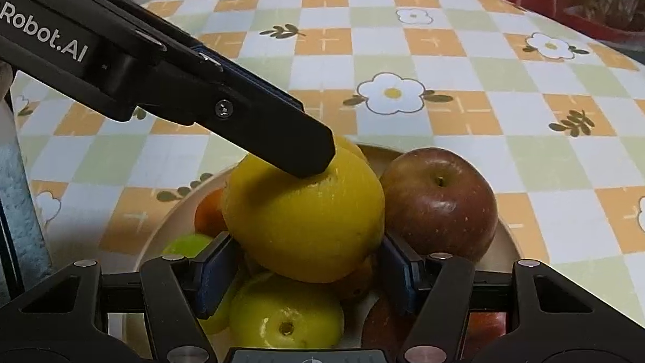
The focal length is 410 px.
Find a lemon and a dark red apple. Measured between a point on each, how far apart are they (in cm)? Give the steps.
Lemon: pixel (312, 230), depth ≈ 11.8 cm
Dark red apple: pixel (441, 205), depth ≈ 16.3 cm
Gap in the image plane ≈ 5.5 cm
Depth gap = 16.3 − 11.8 = 4.5 cm
Total distance = √(gap in the image plane² + depth gap²) = √(5.5² + 4.5²) = 7.1 cm
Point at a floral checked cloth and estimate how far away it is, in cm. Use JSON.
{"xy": [622, 181], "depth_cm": 22.6}
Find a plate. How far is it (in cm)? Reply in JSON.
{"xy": [177, 223], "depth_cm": 21.6}
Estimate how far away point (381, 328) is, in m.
0.124
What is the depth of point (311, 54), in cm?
37.3
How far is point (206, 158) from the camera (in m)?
0.284
